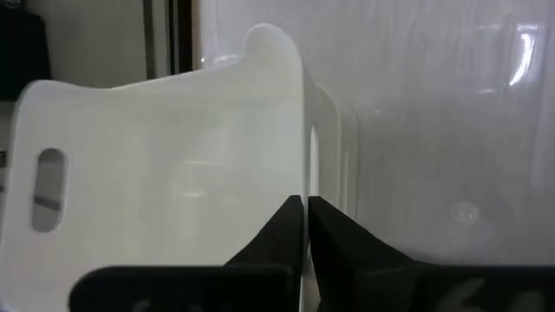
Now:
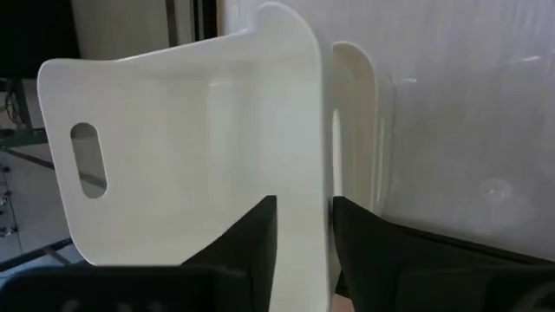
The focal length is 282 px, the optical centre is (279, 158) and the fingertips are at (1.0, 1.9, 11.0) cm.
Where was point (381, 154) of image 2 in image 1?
[349, 181]
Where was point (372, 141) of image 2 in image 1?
[339, 169]
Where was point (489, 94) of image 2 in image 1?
[447, 123]
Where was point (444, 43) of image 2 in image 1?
[403, 78]
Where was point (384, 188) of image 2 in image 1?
[351, 213]
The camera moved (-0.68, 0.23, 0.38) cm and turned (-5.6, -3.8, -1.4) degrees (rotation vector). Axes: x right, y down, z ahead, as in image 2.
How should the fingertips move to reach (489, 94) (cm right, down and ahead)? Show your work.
In image 1: (447, 123)
Lens distortion: small, but there's too little parallax to triangulate reliably
Estimated depth ≈ 18.8 cm
Right of the camera ≈ 14.2 cm
Down from the camera ≈ -4.4 cm
From the fingertips = (right, down, depth) - fingertips = (14.2, -4.4, 18.8) - (1.0, 1.9, 11.0) = (13.2, -6.3, 7.8) cm
Between the fingers? no
